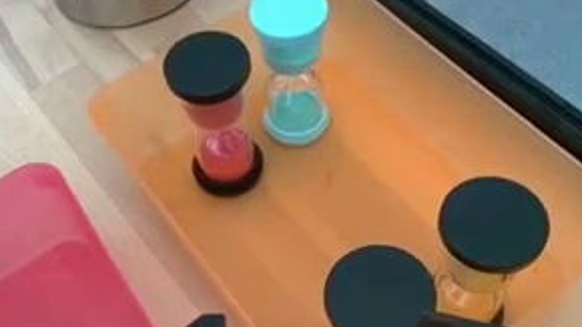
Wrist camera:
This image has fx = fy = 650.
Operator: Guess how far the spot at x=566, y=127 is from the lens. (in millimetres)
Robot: 418 millimetres
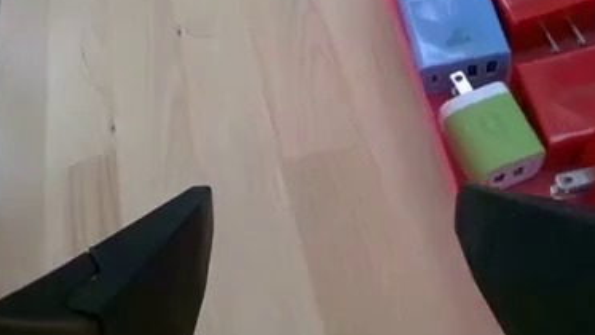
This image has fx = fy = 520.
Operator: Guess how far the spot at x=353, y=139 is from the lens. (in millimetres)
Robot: 273 millimetres
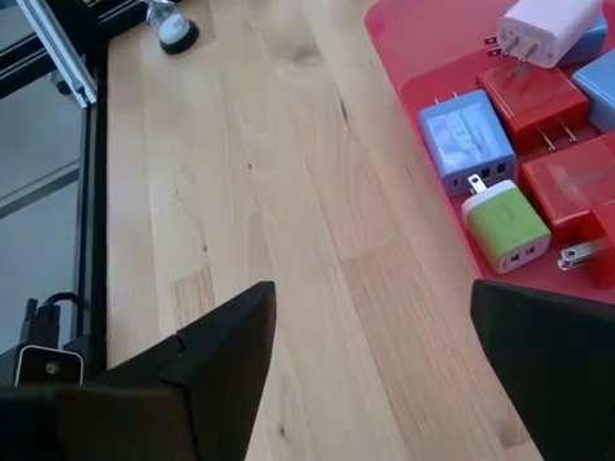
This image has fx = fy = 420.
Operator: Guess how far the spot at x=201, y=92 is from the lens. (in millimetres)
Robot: 417 millimetres
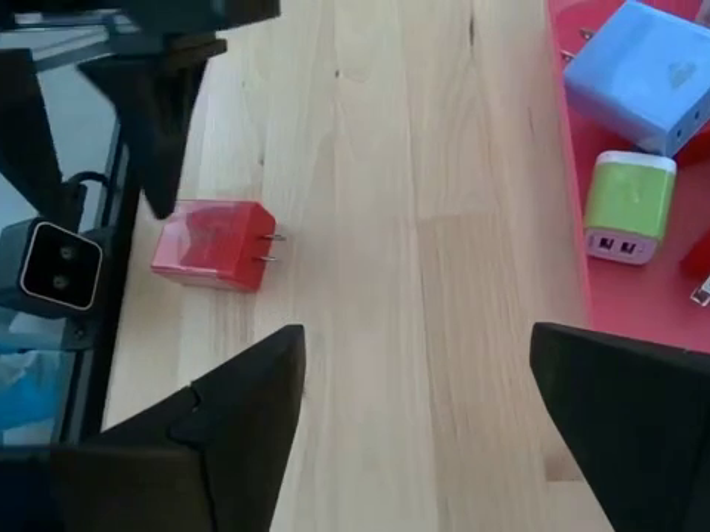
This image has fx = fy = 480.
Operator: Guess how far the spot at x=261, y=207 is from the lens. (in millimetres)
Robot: 271 millimetres
